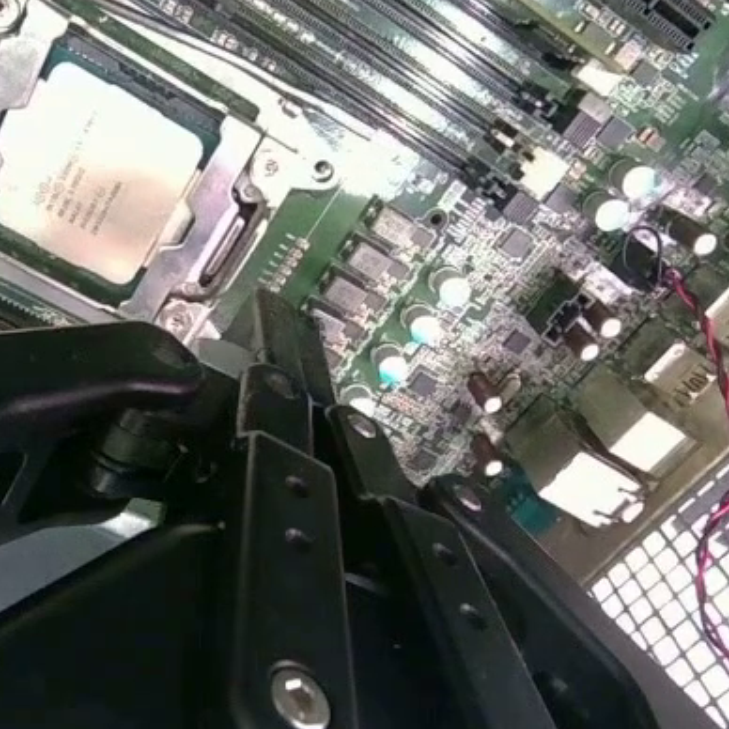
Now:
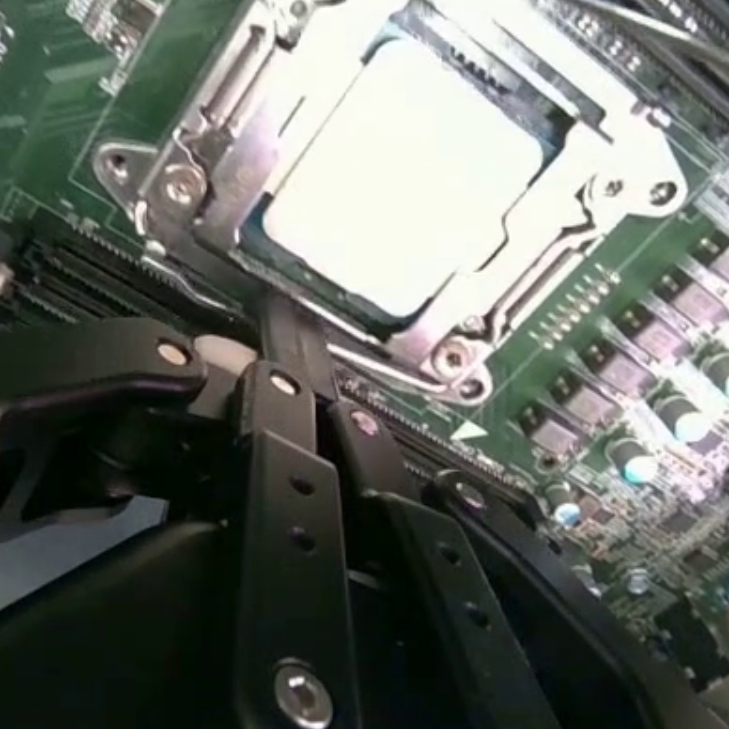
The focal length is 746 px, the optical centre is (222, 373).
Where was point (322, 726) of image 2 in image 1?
on the gripper
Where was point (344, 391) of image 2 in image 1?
hidden
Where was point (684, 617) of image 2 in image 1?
hidden
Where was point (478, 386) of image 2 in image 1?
hidden
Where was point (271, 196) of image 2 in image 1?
out of view
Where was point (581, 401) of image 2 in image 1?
hidden
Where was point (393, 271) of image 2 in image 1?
[107, 246]
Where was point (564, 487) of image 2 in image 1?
hidden
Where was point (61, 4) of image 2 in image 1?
out of view
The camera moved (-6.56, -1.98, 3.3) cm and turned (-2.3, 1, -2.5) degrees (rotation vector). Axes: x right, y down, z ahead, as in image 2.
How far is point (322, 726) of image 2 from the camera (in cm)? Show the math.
Same point in image 1: it moves with the camera, so can't triangulate
Depth by eye ≈ 6.2 cm
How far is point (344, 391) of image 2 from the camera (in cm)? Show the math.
Same point in image 1: hidden, so can't triangulate
Depth by eye ≈ 17.5 cm
